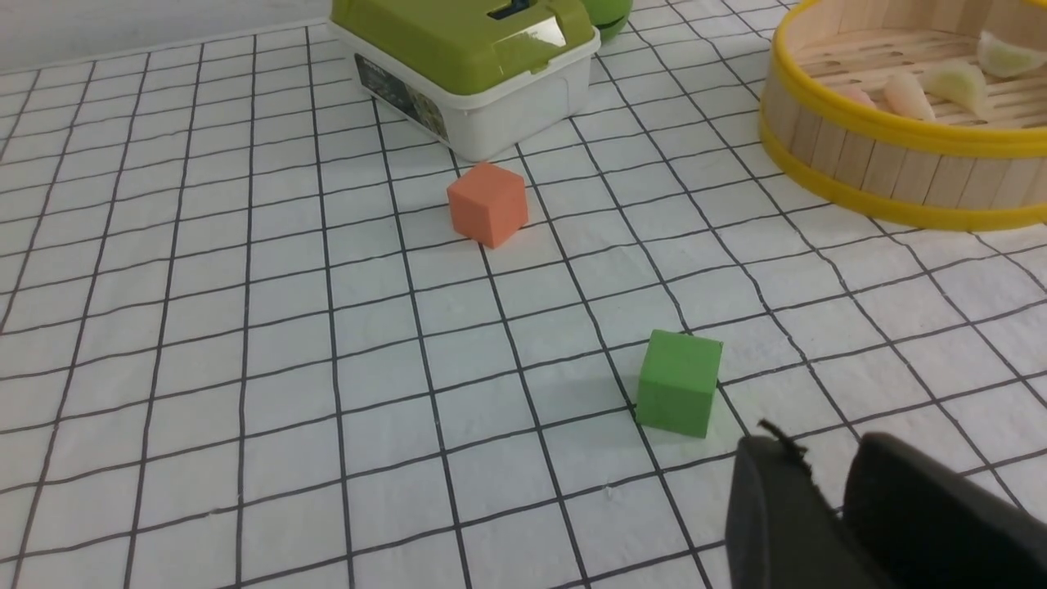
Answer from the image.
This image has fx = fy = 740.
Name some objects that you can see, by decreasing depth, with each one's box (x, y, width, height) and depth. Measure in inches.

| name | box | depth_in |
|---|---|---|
| white and green container | [329, 0, 271, 161] | 19.0 |
| yellow round basket | [760, 0, 287, 231] | 18.0 |
| orange cube | [447, 163, 81, 85] | 17.5 |
| green cube | [636, 330, 87, 108] | 13.4 |

